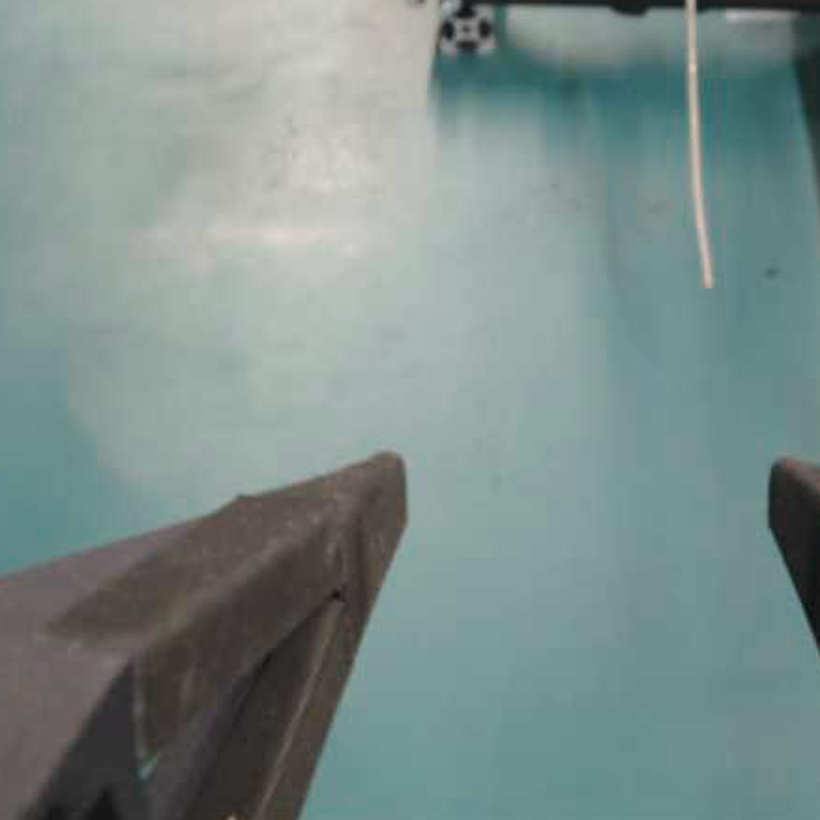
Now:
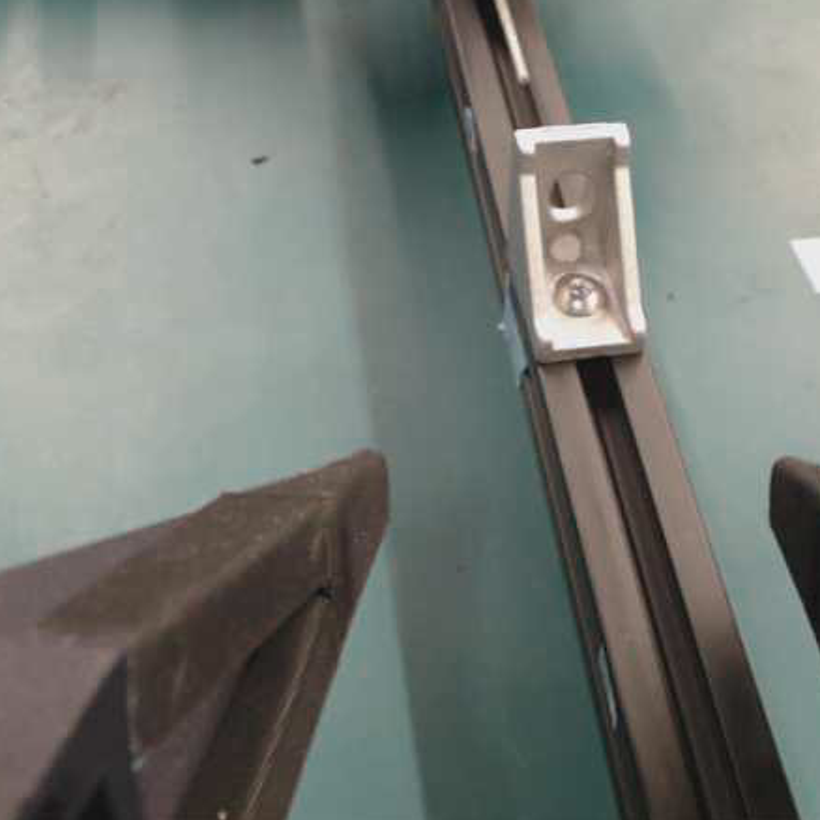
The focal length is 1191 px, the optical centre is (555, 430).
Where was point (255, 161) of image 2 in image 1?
[768, 273]
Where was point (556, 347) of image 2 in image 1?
out of view
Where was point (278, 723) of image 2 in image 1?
on the gripper
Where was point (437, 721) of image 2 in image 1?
out of view
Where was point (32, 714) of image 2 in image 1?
on the gripper
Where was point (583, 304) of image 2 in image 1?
out of view
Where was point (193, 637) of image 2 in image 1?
on the gripper
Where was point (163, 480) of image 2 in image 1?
[722, 513]
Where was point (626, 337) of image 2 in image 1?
out of view
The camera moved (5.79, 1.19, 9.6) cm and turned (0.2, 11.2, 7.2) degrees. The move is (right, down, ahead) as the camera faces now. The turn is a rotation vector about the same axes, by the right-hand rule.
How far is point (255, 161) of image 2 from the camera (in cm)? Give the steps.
Same point in image 1: (768, 273)
Lens distortion: small
Corrected for the turn = (768, 273) rotated by (-0.2, -11.2, -7.2) degrees = (513, 269)
Shift in x = 513 − 255 = 258 px
Pixels from centre = 513 − 555 = -42 px
Depth = (focal length × move right − pixels from centre × move ahead) / shift = (1191 × 5.79 − (-42) × 9.6) / 258 = (6895.89 − (-403.2)) / 258 = 7299.09 / 258 = 28.3 cm
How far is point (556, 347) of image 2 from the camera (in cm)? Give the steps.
Same point in image 1: out of view, so can't triangulate
Depth by eye ≈ 19.6 cm
